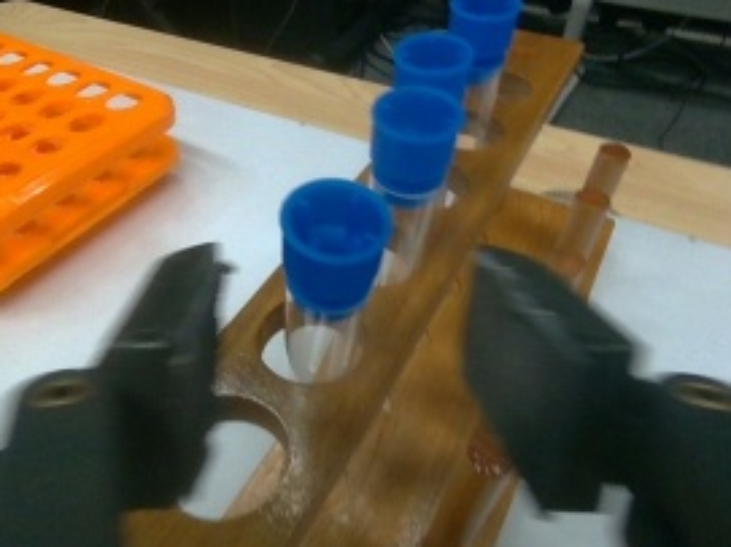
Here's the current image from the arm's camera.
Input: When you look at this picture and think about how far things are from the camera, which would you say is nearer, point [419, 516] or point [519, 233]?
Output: The nearer to the camera, of point [419, 516] and point [519, 233], is point [419, 516].
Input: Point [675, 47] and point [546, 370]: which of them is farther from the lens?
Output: For point [675, 47] versus point [546, 370], the deeper object is point [675, 47].
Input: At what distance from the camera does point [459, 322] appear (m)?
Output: Point [459, 322] is at a depth of 0.216 metres.
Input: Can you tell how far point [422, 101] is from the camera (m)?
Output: The camera sees point [422, 101] at a depth of 0.111 metres.
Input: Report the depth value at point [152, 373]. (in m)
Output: The image puts point [152, 373] at a depth of 0.068 metres.
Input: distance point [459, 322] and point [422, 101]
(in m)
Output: As the crow flies, point [459, 322] to point [422, 101] is 0.118 metres.
